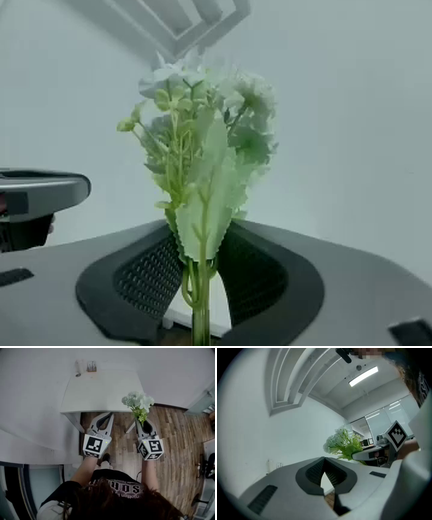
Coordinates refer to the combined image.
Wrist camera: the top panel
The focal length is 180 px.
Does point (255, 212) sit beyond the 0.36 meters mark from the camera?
yes

